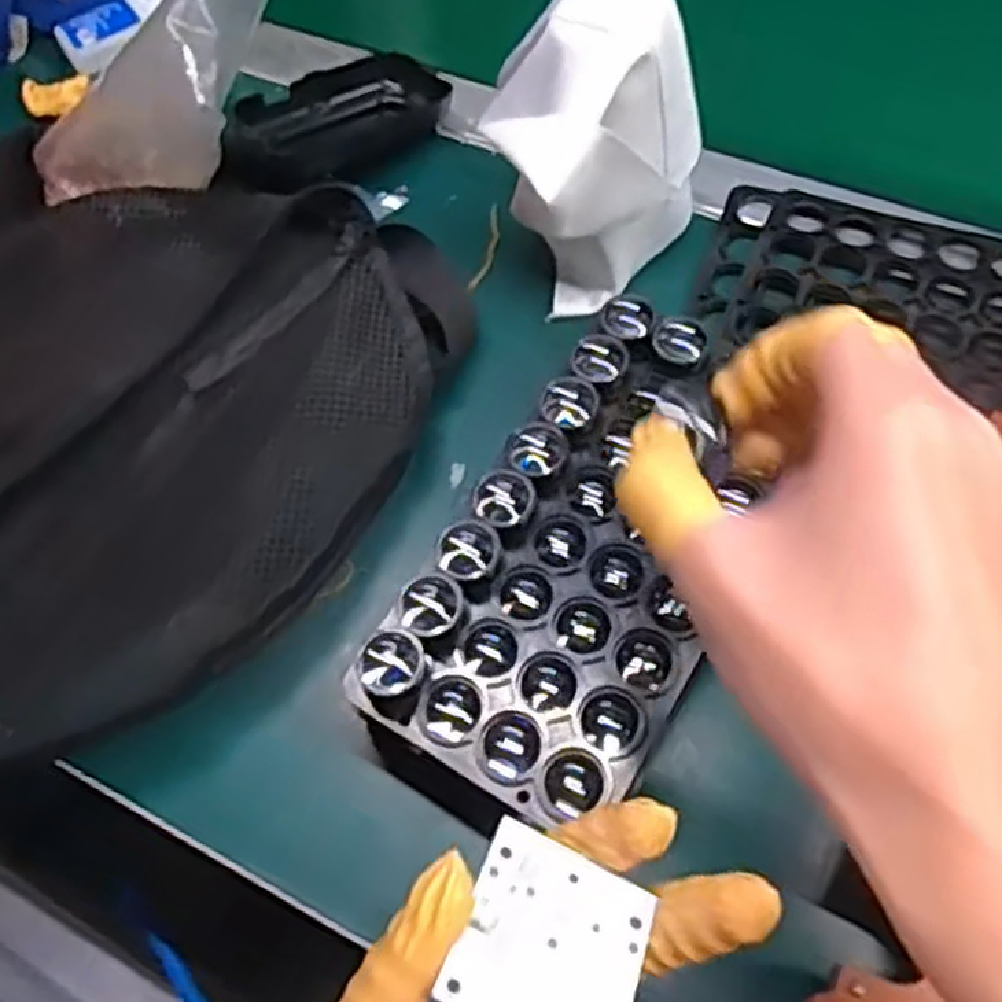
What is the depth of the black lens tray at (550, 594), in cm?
36.7
